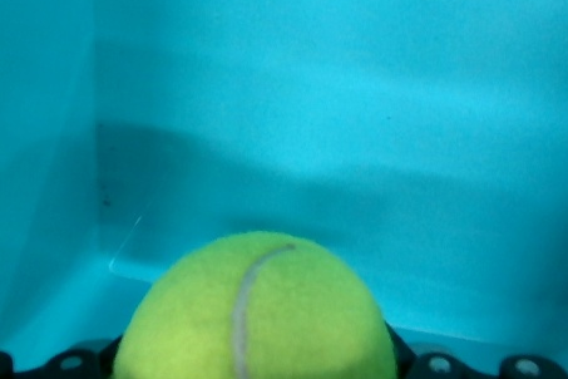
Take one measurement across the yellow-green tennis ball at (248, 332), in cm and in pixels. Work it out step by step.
True size ≈ 5.9 cm
Opposite edges: (124, 332), (388, 332)
Size in the image = 388 - 124 = 264 px
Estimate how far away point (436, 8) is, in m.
0.163
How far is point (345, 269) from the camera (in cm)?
12.2
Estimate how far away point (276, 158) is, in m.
0.192
